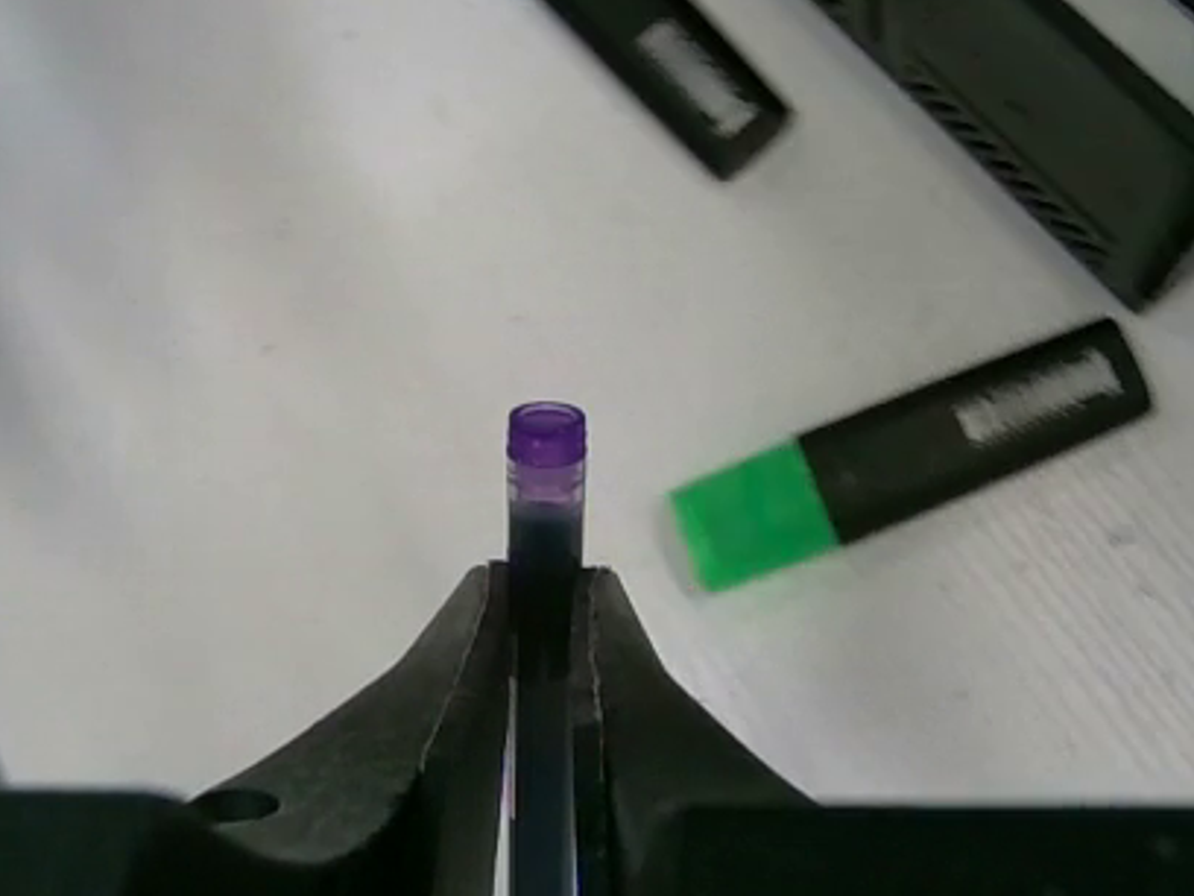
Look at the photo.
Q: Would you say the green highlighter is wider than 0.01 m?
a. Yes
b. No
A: a
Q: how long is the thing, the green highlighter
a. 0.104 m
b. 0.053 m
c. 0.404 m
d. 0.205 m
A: a
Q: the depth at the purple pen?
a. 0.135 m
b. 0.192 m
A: a
